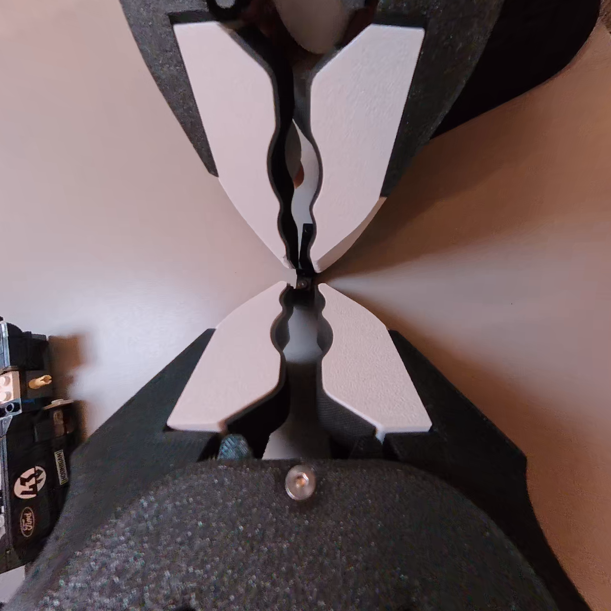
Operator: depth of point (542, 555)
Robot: 44 millimetres
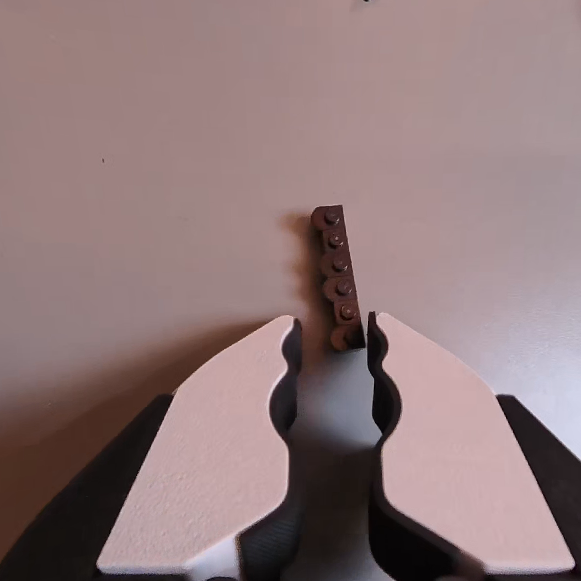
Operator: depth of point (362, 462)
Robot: 138 millimetres
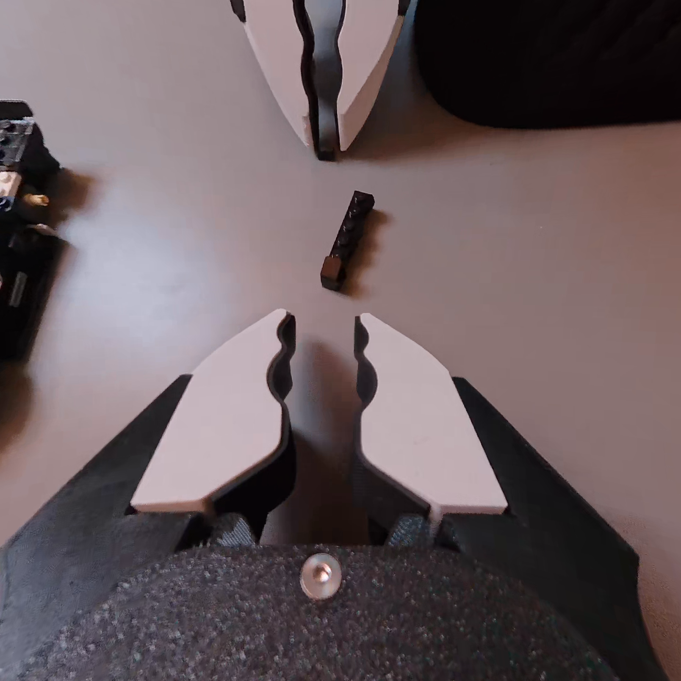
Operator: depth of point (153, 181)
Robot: 182 millimetres
